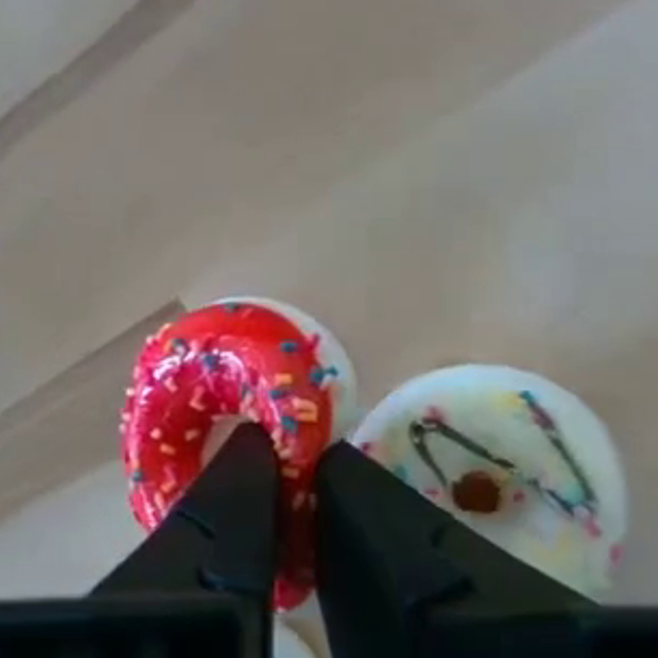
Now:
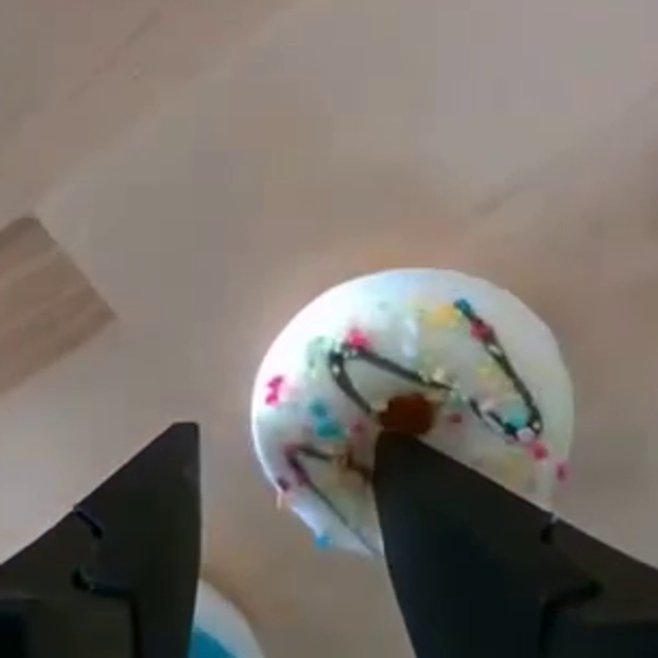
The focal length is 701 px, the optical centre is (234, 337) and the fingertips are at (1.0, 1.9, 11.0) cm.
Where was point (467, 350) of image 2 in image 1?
[528, 433]
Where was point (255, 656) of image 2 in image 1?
out of view
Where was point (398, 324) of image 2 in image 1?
[470, 405]
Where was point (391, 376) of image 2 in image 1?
[465, 451]
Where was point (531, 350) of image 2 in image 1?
[586, 439]
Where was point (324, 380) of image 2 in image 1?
[406, 447]
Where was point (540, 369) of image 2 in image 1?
[594, 456]
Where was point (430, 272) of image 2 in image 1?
[506, 369]
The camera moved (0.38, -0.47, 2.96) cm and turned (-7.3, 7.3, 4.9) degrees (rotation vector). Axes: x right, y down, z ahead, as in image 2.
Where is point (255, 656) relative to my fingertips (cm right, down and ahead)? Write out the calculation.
Same point in image 1: out of view, so can't triangulate
Depth by eye ≈ 14.2 cm
Right of the camera = (x − centre x) × depth ÷ focal length = (255 − 234) × 14.2 ÷ 701 = 0.4 cm
Down from the camera = (y − centre y) × depth ÷ focal length = (656 − 337) × 14.2 ÷ 701 = 6.5 cm
Offset = (right, down, depth) − fingertips = (0.4, 6.5, 14.2) − (1.0, 1.9, 11.0) = (-0.6, 4.6, 3.2) cm
Would the fingertips close on that exact spot? no
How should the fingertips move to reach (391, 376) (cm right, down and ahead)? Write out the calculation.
Same point in image 1: (465, 451)
Lens distortion: small
Corrected for the turn = (465, 451) rotated by (7.3, -7.3, -4.9) degrees = (372, 343)
Parallax in y = 343 − 376 = -33 px
Pixels from centre = 343 − 337 = 6 px
Depth = (focal length × move down − pixels from centre × move ahead) ÷ parallax = (701 × (-0.47) − 6 × 2.96) ÷ (-33) = (-329.47 − 17.76) ÷ (-33) = -347.23 ÷ (-33) = 10.5 cm
Right of the camera = (x − centre x) × depth ÷ focal length = (391 − 234) × 10.5 ÷ 701 = 2.4 cm
Down from the camera = (y − centre y) × depth ÷ focal length = (376 − 337) × 10.5 ÷ 701 = 0.6 cm
Offset = (right, down, depth) − fingertips = (2.4, 0.6, 10.5) − (1.0, 1.9, 11.0) = (1.4, -1.3, -0.5) cm
Would the fingertips close on that exact spot? maybe
